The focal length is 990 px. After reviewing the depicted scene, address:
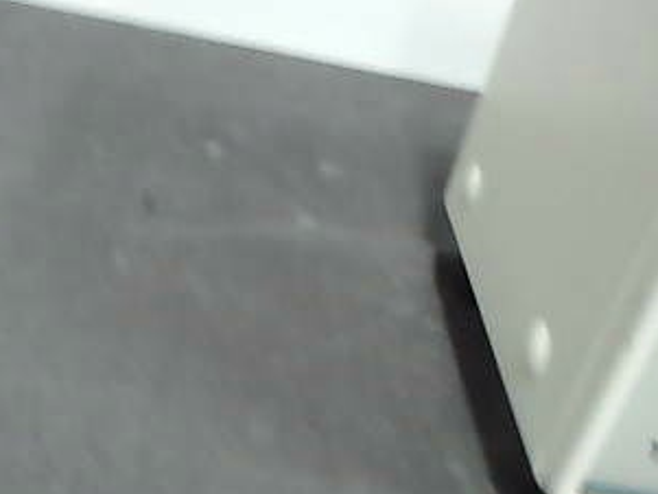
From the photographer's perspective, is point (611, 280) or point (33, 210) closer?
point (611, 280)

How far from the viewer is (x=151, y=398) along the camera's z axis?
0.333m

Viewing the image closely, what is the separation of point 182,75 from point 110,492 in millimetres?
370

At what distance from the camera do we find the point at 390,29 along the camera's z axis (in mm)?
715

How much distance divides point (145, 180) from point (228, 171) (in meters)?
0.050

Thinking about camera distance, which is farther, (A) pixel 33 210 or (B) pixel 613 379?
(A) pixel 33 210

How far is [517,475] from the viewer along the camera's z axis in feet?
1.137

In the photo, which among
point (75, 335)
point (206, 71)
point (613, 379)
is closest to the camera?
point (613, 379)

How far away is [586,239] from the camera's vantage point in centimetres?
30.1

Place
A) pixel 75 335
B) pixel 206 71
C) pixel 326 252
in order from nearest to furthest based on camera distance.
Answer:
pixel 75 335
pixel 326 252
pixel 206 71

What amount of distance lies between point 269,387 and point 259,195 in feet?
0.515

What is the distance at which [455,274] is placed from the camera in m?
0.470

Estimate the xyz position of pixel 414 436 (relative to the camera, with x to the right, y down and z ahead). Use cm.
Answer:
(3.0, 6.7, 35.1)

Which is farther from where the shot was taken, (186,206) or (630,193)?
(186,206)

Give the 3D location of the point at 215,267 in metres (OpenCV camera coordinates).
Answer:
(-0.048, 0.009, 0.421)

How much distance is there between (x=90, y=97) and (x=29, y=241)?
16.9 cm

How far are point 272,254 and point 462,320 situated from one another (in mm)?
88

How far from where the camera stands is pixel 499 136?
40.1 centimetres

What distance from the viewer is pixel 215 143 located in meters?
0.536

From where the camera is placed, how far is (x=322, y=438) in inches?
13.28

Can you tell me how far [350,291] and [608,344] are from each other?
0.169 m

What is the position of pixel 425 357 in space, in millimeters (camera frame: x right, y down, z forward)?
(39, 44, 399)

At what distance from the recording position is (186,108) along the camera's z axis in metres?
0.571
